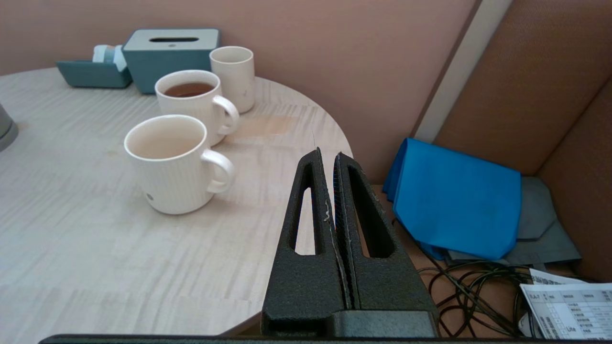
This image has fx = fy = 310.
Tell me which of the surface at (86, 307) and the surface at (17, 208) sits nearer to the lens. The surface at (86, 307) is the nearer one.
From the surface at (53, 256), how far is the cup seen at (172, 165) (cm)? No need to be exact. That's roughly 15 centimetres.
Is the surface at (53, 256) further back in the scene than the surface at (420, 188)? no
